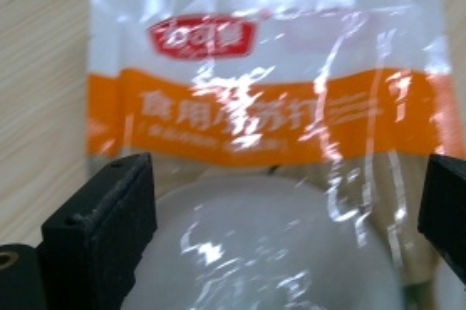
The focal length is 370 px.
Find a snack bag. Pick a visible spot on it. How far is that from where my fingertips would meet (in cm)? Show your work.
Where the fingertips would meet: pixel (287, 176), depth: about 11.4 cm
Snack bag: pixel (270, 71), depth: about 15.4 cm
Ahead = object depth - fingertip depth = 15.4 - 11.4 = 4.0 cm
Right of the fingertips: about -0.4 cm
Down from the fingertips: about -4.2 cm
Distance = sqrt(ahead^2 + right^2 + down^2) = sqrt(4.0^2 + (-0.4)^2 + (-4.2)^2) = 5.8 cm
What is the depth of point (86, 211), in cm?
6.7
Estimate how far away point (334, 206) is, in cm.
12.7
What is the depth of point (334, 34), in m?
0.159
